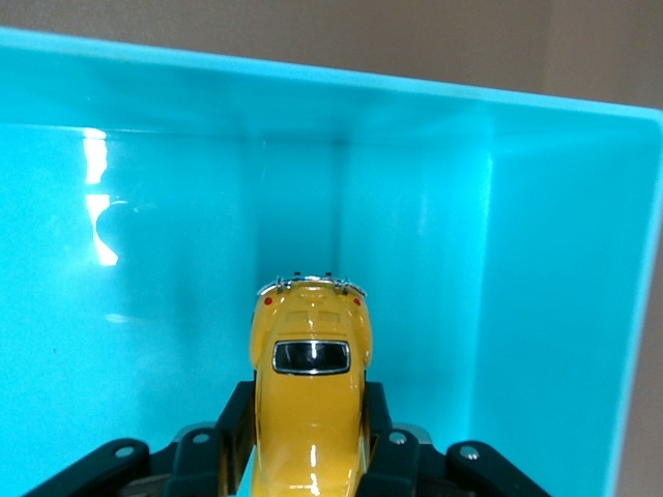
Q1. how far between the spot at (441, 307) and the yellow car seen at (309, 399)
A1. roughly 16.3 cm

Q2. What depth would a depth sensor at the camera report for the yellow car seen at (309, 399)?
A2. roughly 12.8 cm

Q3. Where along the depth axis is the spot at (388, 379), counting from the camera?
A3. roughly 26.4 cm

